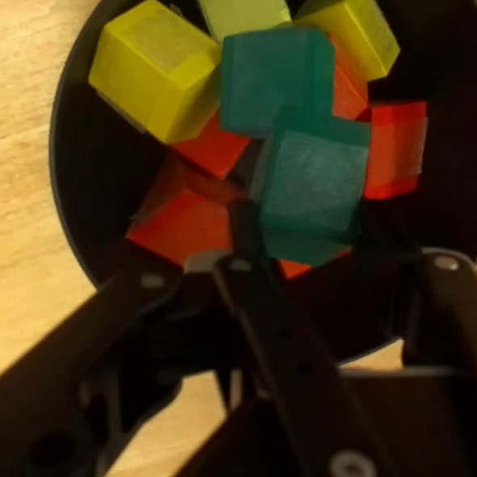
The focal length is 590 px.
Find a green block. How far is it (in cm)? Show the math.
Pixel: (276, 60)
Endpoints: (221, 82), (333, 82)
Span in the image = 333 - 221 = 112 px
Real span ~ 3.5 cm
Distance = focal length * real span / span in the image = 590 * 3.5 / 112 = 18.4 cm
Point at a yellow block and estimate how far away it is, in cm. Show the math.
Pixel: (159, 56)
Endpoints: (126, 117), (191, 24)
Span in the image = sqrt((191 - 126)**2 + (117 - 24)**2) = 113 px
Real span ~ 4.0 cm
Distance = focal length * real span / span in the image = 590 * 4.0 / 113 = 20.9 cm
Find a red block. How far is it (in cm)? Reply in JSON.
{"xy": [180, 224], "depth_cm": 23.7}
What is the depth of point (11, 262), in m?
0.283
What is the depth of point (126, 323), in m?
0.104
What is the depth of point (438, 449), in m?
0.080
